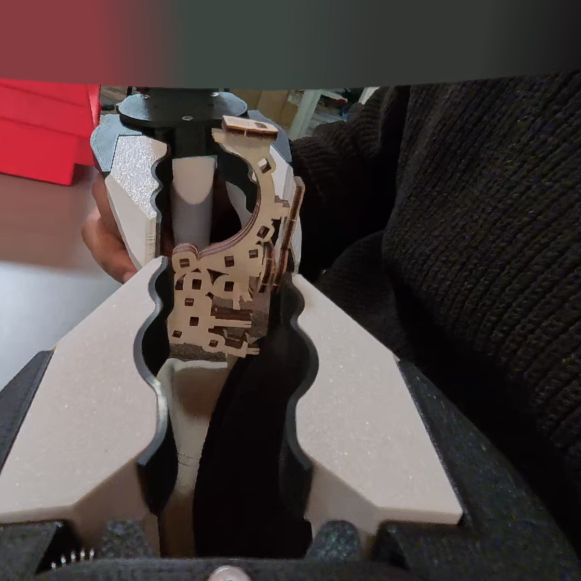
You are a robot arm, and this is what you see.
Along the camera's viewing axis, the surface at [115, 354] is nine centimetres out.
Along the camera's viewing axis, the surface at [265, 447] is twenty-one centimetres out.
Along the camera's viewing axis, the surface at [52, 339] is twenty-three centimetres out.
Along the camera's viewing axis, the surface at [206, 336] is sixteen centimetres out.
Along the camera's viewing axis, the surface at [314, 343] is ten centimetres out.
Along the camera's viewing axis, the surface at [519, 157] is eighteen centimetres out.
From the viewpoint of this photo, the surface at [397, 209] is twenty-four centimetres away.
